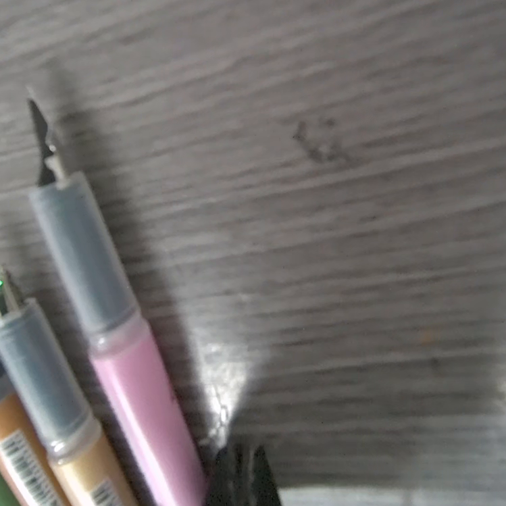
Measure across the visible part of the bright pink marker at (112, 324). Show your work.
True size ≈ 1.0 cm
Edges: (85, 336), (139, 314)
Size in pixels = sqrt((139 - 85)^2 + (336 - 314)^2) = 58 px
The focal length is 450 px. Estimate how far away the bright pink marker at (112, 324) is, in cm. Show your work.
Distance = focal length * true size / size in pixels = 450 * 1.0 / 58 = 7.8 cm
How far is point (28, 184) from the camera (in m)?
0.089
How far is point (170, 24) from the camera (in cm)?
7.3
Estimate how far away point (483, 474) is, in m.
0.083
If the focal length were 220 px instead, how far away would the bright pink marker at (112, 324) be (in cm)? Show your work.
Distance = focal length * true size / size in pixels = 220 * 1.0 / 58 = 3.8 cm
